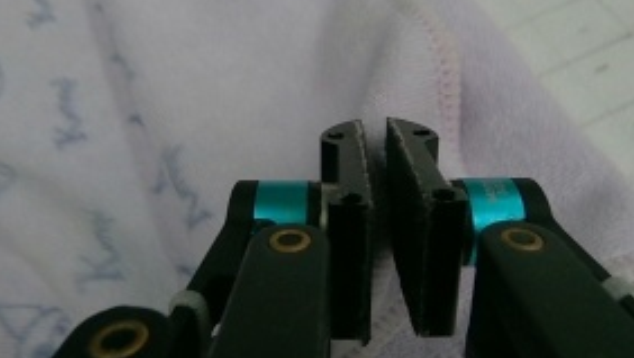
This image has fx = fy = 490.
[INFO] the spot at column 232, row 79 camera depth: 153 mm
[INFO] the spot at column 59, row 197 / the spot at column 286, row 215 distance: 90 mm
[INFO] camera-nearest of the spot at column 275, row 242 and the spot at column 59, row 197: the spot at column 275, row 242
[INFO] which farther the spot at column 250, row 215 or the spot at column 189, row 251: the spot at column 189, row 251
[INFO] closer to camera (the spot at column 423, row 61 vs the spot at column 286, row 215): the spot at column 286, row 215
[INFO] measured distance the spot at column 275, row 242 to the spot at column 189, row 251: 48 mm
